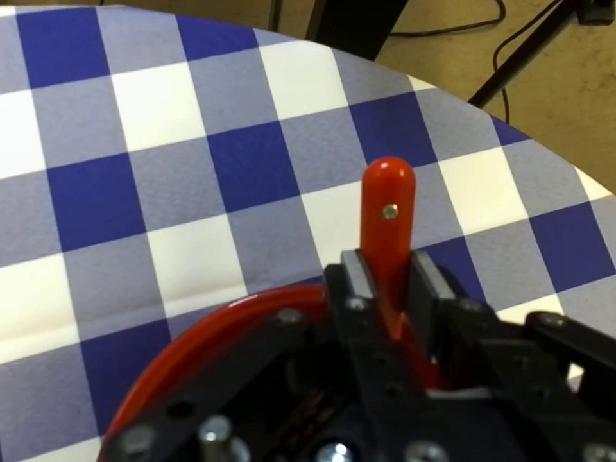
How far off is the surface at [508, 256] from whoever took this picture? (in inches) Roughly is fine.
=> 10 in
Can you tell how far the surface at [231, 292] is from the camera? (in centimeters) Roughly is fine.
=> 23 cm
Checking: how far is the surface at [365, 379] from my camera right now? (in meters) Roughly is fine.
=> 0.09 m
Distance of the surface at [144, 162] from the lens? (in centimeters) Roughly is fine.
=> 24 cm
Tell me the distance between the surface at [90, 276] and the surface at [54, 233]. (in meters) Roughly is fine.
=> 0.03 m
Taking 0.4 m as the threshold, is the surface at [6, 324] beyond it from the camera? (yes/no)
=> No
